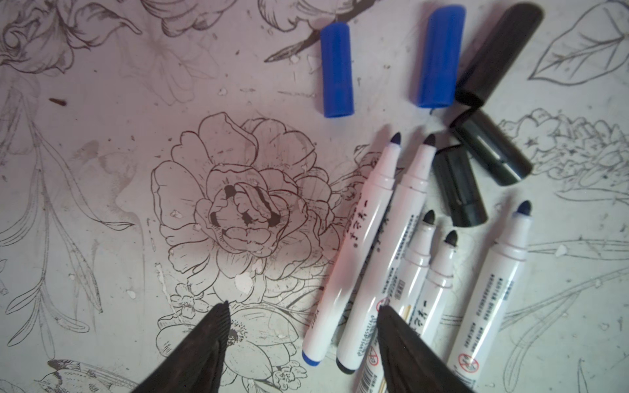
* **further back: the floral tabletop at pixel (102, 170) or pixel (561, 121):** The floral tabletop at pixel (102, 170).
* **pixel (51, 75) to pixel (402, 61) depth separation:** 0.9 inches.
* **range to pixel (362, 298):** 4.6 inches.
* **the pens at pixel (360, 231) distance from viewpoint:** 4.3 inches.
* **pixel (478, 13) depth value:** 3.7 inches.
* **lens-to-pixel (218, 375) distance:** 3.3 inches.
